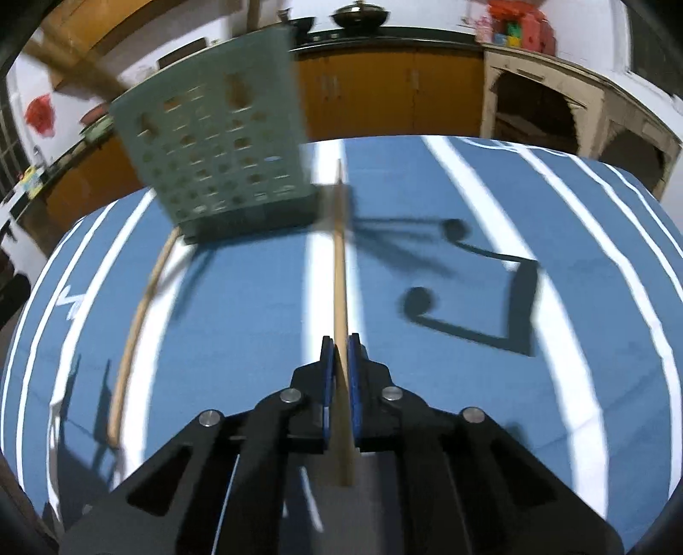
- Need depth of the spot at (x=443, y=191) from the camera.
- about 21.2 cm
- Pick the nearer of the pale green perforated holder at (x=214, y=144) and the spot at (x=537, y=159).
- the pale green perforated holder at (x=214, y=144)
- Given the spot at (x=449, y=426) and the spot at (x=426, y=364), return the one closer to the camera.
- the spot at (x=449, y=426)
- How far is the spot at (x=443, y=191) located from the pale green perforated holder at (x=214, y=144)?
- about 18.7 cm
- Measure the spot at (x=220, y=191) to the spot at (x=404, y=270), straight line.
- about 14.1 cm
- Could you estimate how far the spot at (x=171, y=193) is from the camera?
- about 16.6 cm
